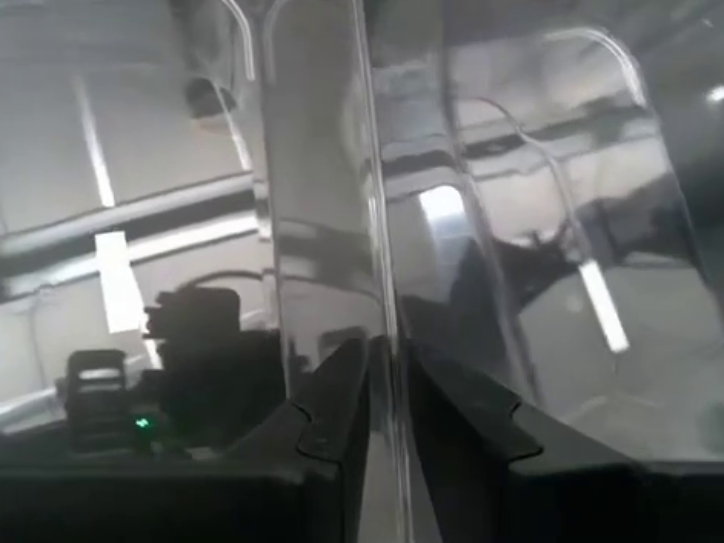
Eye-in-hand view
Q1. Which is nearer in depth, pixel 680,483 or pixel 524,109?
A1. pixel 680,483

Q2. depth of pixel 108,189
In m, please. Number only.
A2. 0.166

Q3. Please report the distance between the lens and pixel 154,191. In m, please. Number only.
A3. 0.169

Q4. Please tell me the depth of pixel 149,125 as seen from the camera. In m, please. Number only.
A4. 0.171

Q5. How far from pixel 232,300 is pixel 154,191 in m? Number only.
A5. 0.047

